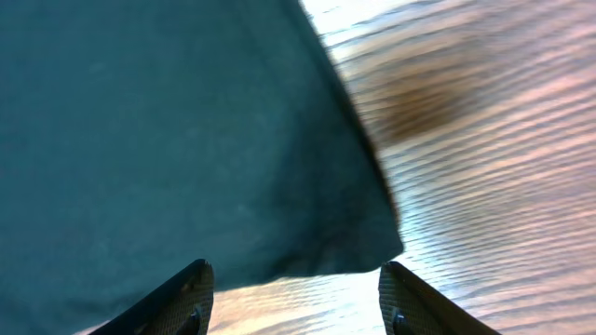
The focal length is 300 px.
Q: lateral offset of the black garment located at column 184, row 154 from the end effector's fingertips. Tell me briefly. -> My estimate is 5.6 centimetres to the left.
How much reach is still needed along the approach axis to get level with the black garment located at column 184, row 154? Tell me briefly. -> About 6.9 centimetres, forward only.
